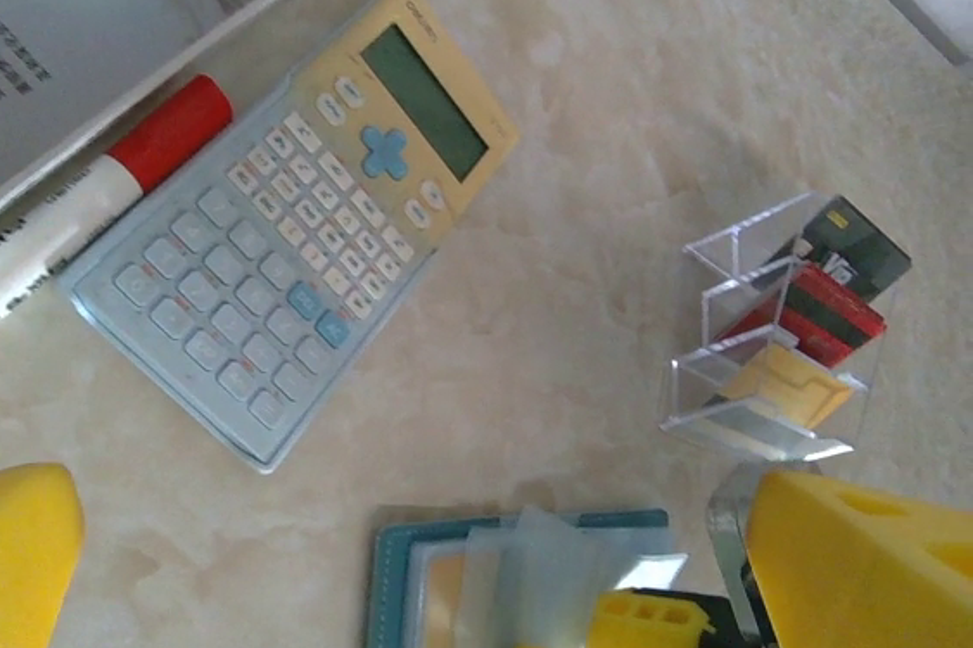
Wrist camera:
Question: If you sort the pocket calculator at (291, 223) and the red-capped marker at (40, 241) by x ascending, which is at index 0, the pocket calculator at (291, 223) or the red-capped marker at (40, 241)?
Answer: The red-capped marker.

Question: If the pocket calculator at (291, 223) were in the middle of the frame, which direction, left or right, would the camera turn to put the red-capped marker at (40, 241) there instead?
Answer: Left.

